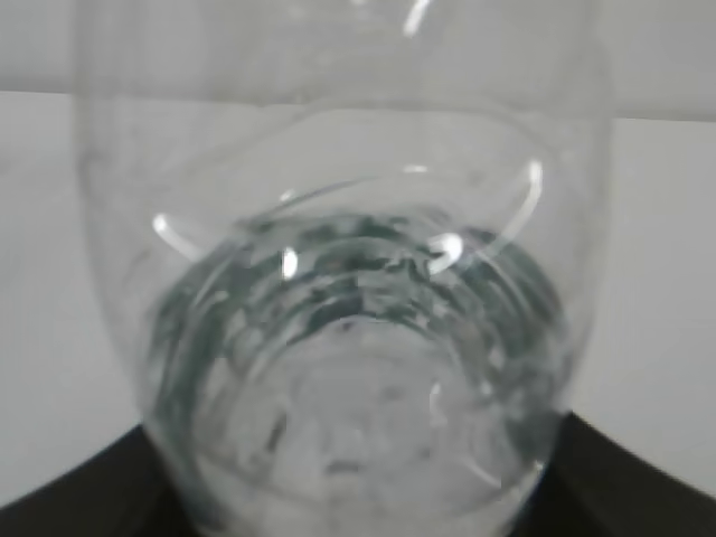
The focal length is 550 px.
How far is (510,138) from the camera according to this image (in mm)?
437

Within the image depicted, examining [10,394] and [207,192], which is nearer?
[10,394]

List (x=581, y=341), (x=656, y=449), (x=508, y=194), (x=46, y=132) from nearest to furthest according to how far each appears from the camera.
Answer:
(x=656, y=449), (x=581, y=341), (x=508, y=194), (x=46, y=132)

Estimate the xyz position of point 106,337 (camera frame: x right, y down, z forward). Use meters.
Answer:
(-0.135, 0.048, 0.294)

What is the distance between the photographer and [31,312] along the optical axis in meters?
0.31

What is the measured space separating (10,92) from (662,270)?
0.64m

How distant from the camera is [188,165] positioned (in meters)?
0.42

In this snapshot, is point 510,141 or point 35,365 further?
point 510,141

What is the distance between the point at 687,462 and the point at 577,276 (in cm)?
11.8

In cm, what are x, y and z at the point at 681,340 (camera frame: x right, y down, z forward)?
(15.5, 4.5, 26.7)

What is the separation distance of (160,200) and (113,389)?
0.16m

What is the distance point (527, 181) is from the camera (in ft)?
1.29

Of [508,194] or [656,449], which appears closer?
[656,449]

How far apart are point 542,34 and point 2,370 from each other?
42.4 cm

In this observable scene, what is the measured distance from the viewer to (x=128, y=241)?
0.35 metres

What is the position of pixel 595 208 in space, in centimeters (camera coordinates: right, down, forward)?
(15.5, -2.6, 36.4)

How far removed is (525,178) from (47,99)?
484 millimetres

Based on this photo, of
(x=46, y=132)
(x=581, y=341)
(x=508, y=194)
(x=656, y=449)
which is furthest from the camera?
(x=46, y=132)

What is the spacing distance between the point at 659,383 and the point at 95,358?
0.27 m

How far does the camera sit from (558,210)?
1.197 ft

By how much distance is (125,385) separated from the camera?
0.27 m

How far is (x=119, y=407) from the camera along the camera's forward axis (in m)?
0.26

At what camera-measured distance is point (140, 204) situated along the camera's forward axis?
38.3 cm
